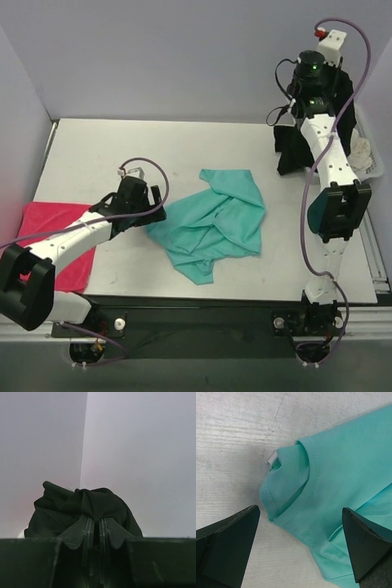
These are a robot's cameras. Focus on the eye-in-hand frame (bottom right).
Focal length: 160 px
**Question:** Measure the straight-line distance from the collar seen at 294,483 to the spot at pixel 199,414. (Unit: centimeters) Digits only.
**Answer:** 11.8

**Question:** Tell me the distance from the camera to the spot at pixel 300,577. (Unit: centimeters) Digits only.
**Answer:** 24.4

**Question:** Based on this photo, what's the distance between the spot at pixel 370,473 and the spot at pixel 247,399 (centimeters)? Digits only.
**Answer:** 17.2

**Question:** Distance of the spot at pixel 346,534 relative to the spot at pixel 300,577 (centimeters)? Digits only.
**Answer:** 15.4

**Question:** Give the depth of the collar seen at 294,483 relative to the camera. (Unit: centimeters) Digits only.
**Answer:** 18.0

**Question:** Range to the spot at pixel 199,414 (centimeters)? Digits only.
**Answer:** 16.6

